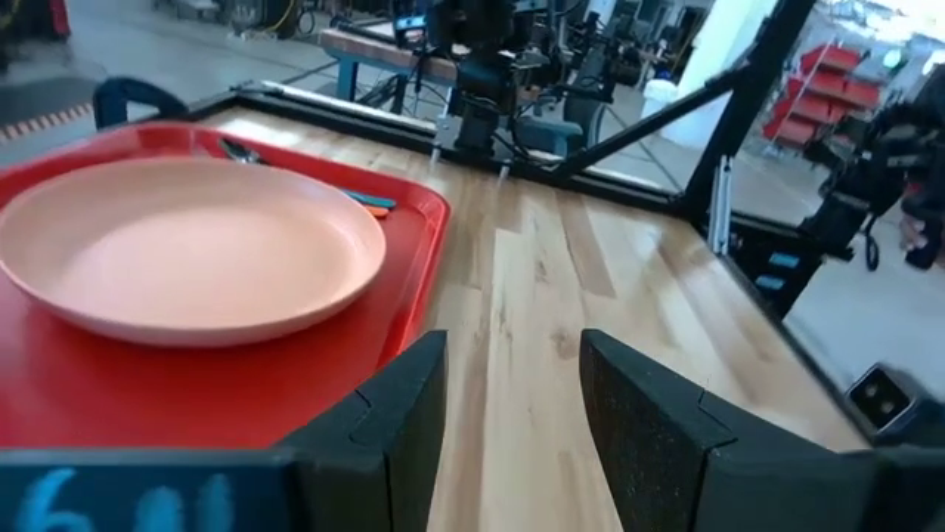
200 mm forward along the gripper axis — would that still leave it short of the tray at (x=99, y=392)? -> no
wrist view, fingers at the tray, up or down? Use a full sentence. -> Going by the hand-eye camera, the hand must shift toward the tray down.
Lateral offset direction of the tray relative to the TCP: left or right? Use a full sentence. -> Relative to the end effector, the tray falls on the left.
